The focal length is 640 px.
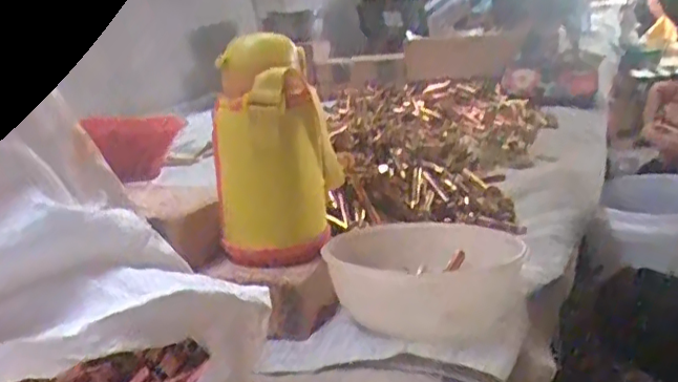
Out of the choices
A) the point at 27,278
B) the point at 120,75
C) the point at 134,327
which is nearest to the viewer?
the point at 134,327

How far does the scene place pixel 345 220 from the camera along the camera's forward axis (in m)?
0.617

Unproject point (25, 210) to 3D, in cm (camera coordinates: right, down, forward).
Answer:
(-19.8, 1.2, 40.6)

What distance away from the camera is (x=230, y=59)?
0.492 meters

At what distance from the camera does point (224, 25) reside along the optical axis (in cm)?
137.6

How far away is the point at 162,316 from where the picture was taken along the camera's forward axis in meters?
0.366

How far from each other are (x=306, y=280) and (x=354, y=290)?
0.036 m

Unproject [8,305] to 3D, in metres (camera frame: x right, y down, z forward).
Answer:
(-0.204, 0.071, 0.396)

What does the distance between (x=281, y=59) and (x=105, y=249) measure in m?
0.192

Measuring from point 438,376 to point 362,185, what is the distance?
256 mm

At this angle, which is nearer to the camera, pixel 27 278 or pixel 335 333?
pixel 27 278

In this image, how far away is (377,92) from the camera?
118.9 cm

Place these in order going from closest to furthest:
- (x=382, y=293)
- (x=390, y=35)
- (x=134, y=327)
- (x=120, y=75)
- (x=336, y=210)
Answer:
1. (x=134, y=327)
2. (x=382, y=293)
3. (x=336, y=210)
4. (x=120, y=75)
5. (x=390, y=35)

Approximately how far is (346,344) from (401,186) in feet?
0.782

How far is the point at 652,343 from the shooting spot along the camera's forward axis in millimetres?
639

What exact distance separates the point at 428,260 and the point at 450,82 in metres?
0.589

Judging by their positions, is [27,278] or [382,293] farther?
[382,293]

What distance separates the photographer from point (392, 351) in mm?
447

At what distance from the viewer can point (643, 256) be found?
0.790 m

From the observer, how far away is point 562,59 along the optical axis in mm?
942

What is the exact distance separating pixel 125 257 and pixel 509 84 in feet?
2.450

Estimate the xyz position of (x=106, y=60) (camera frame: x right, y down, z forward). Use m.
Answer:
(-0.405, -0.228, 1.118)

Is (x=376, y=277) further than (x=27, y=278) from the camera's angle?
Yes
